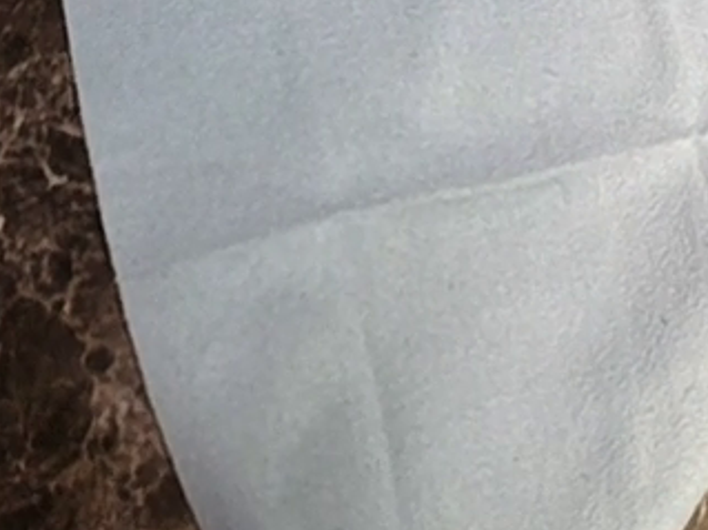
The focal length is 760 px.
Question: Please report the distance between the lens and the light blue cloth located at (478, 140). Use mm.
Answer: 100 mm

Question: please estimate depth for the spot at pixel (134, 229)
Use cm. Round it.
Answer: 9 cm

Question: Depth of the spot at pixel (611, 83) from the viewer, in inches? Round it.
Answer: 4 in

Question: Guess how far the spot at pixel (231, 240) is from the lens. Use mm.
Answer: 94 mm

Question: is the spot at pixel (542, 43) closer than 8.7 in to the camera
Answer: yes

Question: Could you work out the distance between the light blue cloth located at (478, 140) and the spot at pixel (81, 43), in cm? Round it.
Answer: 5 cm

